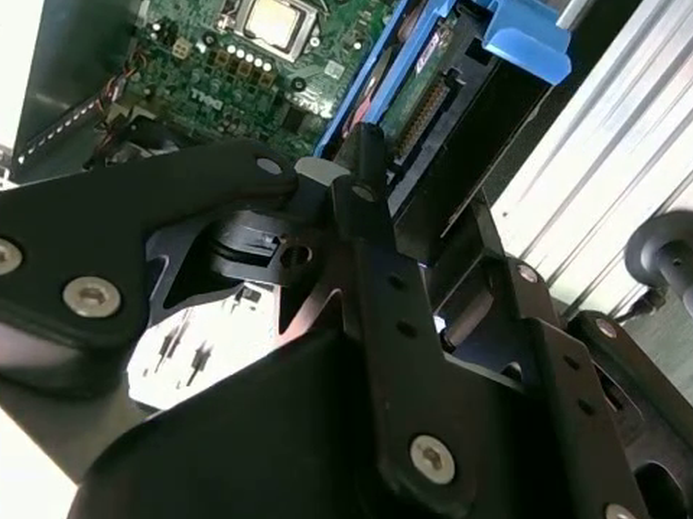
extra depth of the blue bracket at pixel x=494, y=23 over the point at x=275, y=479: 0.052 metres
camera range to the point at x=223, y=274: 0.108 metres
range to the point at x=51, y=153: 0.374 metres
depth difference (the point at x=181, y=364 farther than the point at x=246, y=392): 0.566 metres
the point at x=532, y=316 z distance from camera: 0.108 metres
the point at x=456, y=415 camera range: 0.074 metres
distance the point at x=51, y=153 to the point at x=456, y=415: 0.375 metres
